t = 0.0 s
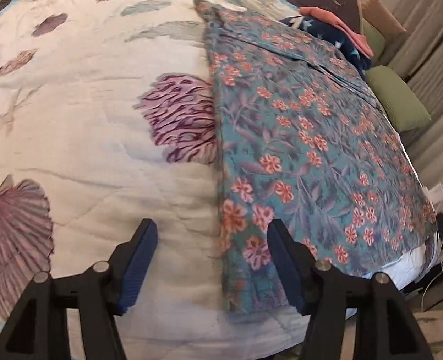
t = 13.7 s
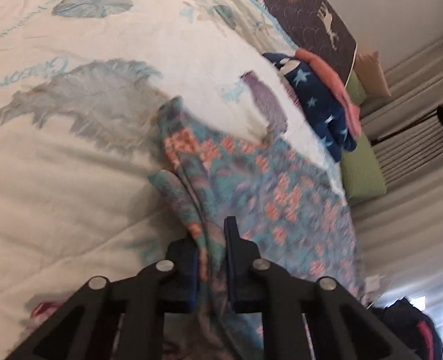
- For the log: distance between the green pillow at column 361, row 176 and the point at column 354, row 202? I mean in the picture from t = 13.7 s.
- roughly 30.2 centimetres
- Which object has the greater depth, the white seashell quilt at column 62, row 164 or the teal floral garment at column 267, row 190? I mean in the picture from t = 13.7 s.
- the teal floral garment
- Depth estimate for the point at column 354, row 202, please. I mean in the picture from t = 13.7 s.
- roughly 127.2 centimetres
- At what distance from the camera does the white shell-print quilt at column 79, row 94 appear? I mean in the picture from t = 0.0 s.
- roughly 16.3 centimetres
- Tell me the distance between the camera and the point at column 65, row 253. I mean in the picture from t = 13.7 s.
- roughly 8.3 centimetres
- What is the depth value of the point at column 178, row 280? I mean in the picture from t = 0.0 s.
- roughly 10.6 centimetres
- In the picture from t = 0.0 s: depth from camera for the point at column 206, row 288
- roughly 10.9 centimetres
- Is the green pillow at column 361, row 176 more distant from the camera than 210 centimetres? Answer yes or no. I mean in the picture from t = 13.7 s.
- no
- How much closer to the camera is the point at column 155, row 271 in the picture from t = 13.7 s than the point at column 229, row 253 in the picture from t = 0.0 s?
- 4.1 centimetres
